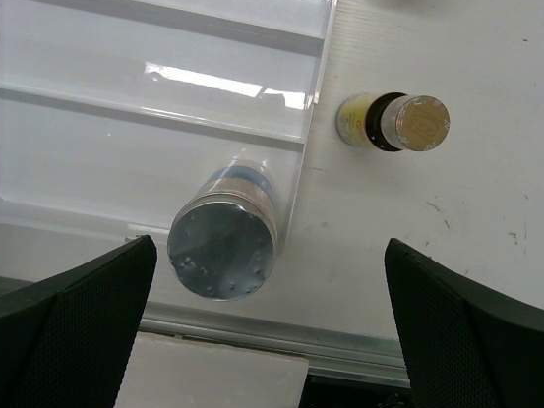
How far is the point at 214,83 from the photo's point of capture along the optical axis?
32.5 centimetres

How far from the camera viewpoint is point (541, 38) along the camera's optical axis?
12.59 inches

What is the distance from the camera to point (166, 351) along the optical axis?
0.38 meters

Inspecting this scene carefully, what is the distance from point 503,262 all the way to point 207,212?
31.2 cm

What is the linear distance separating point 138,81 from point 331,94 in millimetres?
163

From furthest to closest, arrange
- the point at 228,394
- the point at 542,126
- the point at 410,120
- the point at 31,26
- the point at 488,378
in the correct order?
1. the point at 228,394
2. the point at 542,126
3. the point at 31,26
4. the point at 410,120
5. the point at 488,378

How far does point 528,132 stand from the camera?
0.34 meters

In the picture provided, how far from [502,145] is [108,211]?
361 millimetres

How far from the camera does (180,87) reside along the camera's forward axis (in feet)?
1.07

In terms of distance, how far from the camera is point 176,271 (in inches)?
8.02

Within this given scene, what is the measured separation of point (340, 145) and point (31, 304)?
0.29 m

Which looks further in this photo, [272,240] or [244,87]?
[244,87]

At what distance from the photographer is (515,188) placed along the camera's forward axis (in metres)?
0.35

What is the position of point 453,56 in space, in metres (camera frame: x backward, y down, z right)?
(-0.324, -0.127, 0.157)

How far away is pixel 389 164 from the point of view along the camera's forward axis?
345mm

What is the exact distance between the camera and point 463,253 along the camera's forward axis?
0.36 meters

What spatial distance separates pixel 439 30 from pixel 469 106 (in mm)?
70

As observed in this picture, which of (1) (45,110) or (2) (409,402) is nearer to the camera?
(1) (45,110)

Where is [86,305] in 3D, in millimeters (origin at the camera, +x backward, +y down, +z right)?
(-101, 26, -48)

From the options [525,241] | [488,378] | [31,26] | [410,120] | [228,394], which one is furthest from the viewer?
[228,394]

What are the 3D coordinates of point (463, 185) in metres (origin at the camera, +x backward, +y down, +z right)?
(-0.348, -0.017, 0.177)

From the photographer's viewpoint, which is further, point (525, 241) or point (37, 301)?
point (525, 241)

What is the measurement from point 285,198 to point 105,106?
0.561 ft
